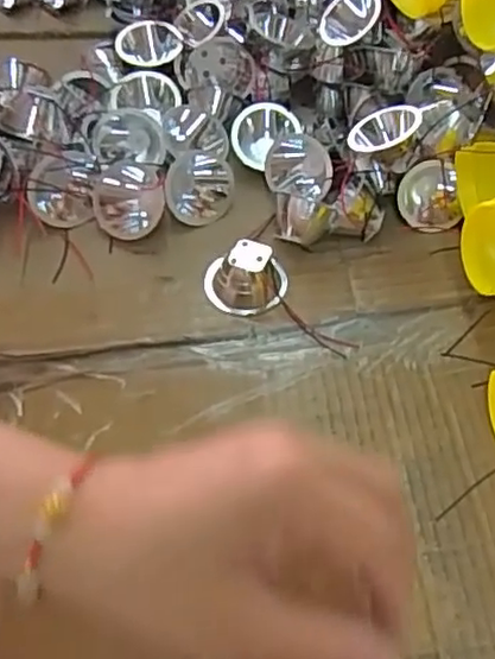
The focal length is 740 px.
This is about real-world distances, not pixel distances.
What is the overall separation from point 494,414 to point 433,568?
73 millimetres

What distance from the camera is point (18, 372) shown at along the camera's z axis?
15.43 inches

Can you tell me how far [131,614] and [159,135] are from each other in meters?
0.298

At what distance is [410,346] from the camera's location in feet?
1.280

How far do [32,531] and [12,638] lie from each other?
102 mm

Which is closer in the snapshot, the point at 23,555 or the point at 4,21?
the point at 23,555

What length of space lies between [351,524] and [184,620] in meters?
0.057

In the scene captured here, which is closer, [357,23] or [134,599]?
[134,599]

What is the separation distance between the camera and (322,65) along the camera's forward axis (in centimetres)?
46.4

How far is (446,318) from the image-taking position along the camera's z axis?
1.301ft

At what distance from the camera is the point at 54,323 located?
0.398 m

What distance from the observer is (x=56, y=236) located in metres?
0.429

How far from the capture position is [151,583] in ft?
0.789

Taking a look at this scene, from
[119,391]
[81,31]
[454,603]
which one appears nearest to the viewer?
[454,603]

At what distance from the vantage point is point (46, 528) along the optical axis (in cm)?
24.9

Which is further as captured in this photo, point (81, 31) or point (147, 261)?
point (81, 31)

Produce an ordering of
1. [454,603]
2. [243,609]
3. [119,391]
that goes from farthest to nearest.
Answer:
1. [119,391]
2. [454,603]
3. [243,609]

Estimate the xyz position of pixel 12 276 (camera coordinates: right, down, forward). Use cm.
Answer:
(-12.2, -3.1, 41.6)

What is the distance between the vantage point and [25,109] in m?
0.407

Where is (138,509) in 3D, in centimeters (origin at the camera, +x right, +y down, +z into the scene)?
(-3.2, 5.5, 25.0)

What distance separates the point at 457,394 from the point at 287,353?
9.0 cm

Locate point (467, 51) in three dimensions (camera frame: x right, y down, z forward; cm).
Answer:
(13.3, -16.9, 42.1)

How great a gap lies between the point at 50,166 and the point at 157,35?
0.133 meters
